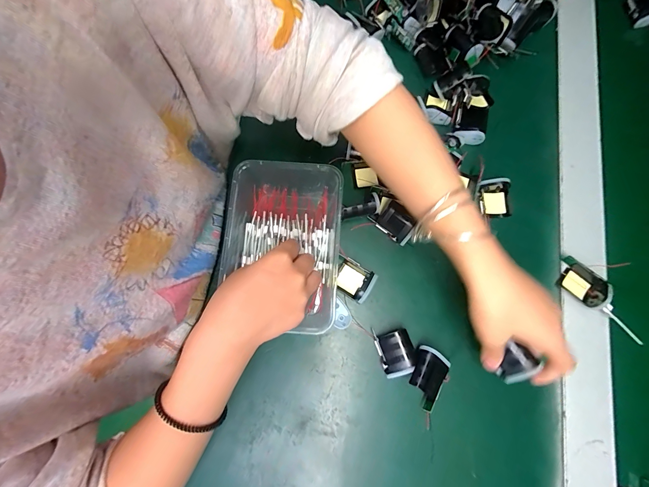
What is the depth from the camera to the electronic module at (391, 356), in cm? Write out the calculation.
Edges: (389, 330), (403, 375)
Actual size parallel to the image plane ≈ 4.9 cm
Apparent size = √((403 - 389)² + (375 - 330)²) = 47 px
Focal length ≈ 300 px
Depth = focal length × actual size / apparent size = 300 × 4.9 / 47 = 31.3 cm
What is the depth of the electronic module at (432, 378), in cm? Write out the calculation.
Edges: (444, 356), (422, 408)
Actual size parallel to the image plane ≈ 5.6 cm
Apparent size = √((444 - 422)² + (408 - 356)²) = 56 px
Depth = focal length × actual size / apparent size = 300 × 5.6 / 56 = 30.0 cm
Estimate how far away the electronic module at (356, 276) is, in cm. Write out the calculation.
Edges: (338, 270), (371, 290)
Actual size parallel to the image plane ≈ 4.3 cm
Apparent size = √((371 - 338)² + (290 - 270)²) = 39 px
Depth = focal length × actual size / apparent size = 300 × 4.3 / 39 = 33.1 cm
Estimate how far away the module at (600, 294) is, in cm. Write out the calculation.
Edges: (557, 280), (643, 342)
Actual size parallel to the image plane ≈ 11.4 cm
Apparent size = √((643 - 557)² + (342 - 280)²) = 106 px
Depth = focal length × actual size / apparent size = 300 × 11.4 / 106 = 32.3 cm
